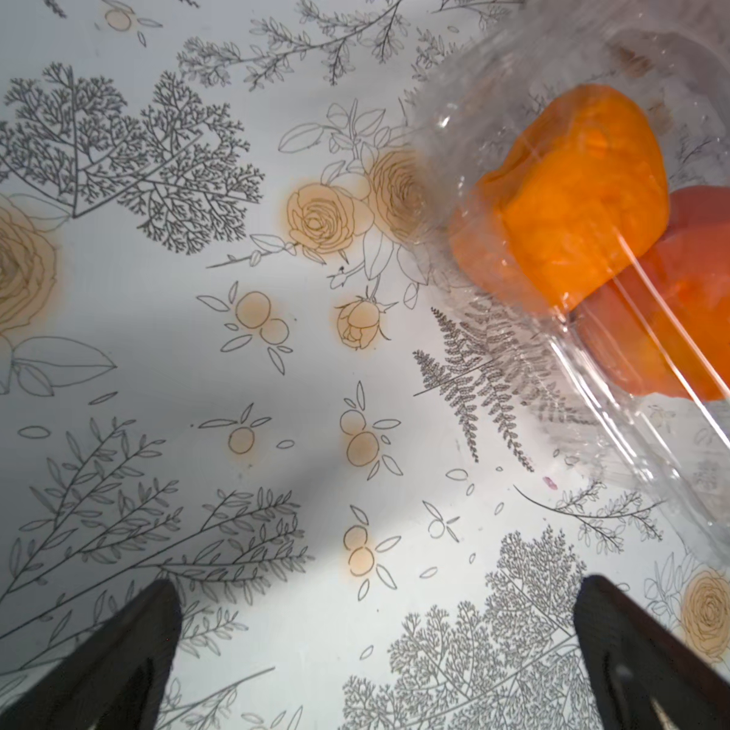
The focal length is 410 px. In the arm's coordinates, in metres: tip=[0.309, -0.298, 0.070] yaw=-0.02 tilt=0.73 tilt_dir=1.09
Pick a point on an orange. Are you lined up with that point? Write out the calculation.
Orange: pixel (729, 272)
Spot straight below the gripper: (318, 543)
Gap right in the image ~ 0.120 m
Gap up in the image ~ 0.084 m
Image right, in the arm's axes = (cos(yaw), sin(yaw)) = (cos(-0.02), sin(-0.02)) = (1.000, -0.020)
Image up, in the arm's axes = (-sin(yaw), cos(yaw)) = (0.020, 1.000)
Move = gap right * image right + gap up * image up = 0.120 * (1.000, -0.020) + 0.084 * (0.020, 1.000) = (0.122, 0.082) m
New position = tip + move = (0.309, -0.298) + (0.122, 0.082) = (0.431, -0.216) m
Length of the move = sqrt(0.122**2 + 0.082**2) = 0.147 m
Lined up (within 0.02 m)? 0.147 >= 0.02, so no
